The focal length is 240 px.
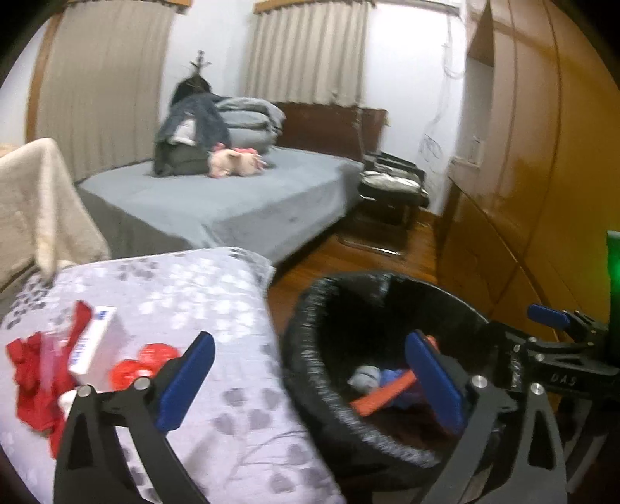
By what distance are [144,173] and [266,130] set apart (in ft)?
2.916

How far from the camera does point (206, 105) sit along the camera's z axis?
3.658 ft

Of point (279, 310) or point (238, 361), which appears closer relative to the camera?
point (238, 361)

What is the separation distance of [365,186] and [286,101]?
1.663 metres

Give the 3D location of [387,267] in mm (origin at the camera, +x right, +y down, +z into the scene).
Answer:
(488, 21, 1445)

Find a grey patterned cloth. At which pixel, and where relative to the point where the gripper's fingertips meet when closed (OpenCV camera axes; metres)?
[174, 287], offset (-0.214, 0.002, 0.204)

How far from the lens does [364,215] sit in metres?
2.120

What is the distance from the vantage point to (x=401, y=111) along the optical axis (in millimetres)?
1846

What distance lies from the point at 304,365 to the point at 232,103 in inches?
60.97

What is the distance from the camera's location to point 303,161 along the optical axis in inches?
68.19

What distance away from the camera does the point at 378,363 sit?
0.414 metres

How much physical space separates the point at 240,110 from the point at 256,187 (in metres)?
0.685

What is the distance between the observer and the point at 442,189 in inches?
78.61

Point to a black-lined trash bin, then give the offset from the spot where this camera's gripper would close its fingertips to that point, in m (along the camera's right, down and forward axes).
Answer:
[306,322], offset (-0.003, 0.033, 0.141)

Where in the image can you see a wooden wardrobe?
(543, 175)

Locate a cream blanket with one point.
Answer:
(35, 202)

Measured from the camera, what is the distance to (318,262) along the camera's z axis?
4.581 ft

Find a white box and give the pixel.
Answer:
(97, 341)

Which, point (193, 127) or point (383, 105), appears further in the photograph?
point (383, 105)

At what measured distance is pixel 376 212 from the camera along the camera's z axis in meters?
2.064

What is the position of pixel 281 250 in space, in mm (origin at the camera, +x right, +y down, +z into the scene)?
(-127, -61, 1063)

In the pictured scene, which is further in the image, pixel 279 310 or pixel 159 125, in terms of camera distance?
pixel 159 125
